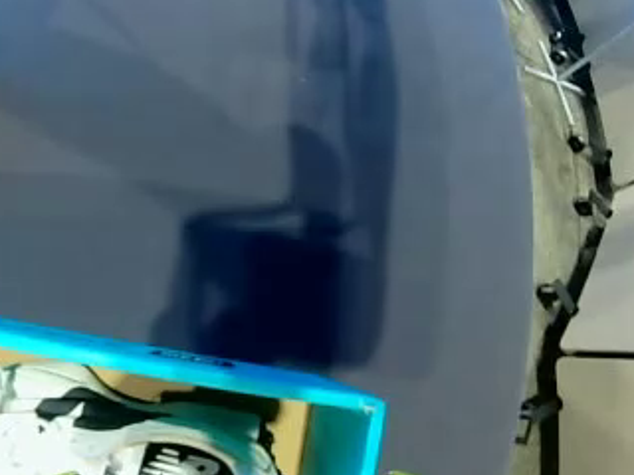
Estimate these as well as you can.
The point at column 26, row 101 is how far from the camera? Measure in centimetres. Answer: That's 34.6 centimetres.
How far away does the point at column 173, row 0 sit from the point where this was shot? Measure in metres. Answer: About 0.412 metres.
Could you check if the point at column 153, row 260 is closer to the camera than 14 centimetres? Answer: no
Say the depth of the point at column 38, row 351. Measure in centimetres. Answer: It's 17.7 centimetres away.
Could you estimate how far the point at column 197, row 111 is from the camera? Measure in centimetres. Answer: 38.1 centimetres from the camera.
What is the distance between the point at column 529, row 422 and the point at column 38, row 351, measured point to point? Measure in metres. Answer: Straight line: 1.486 metres.
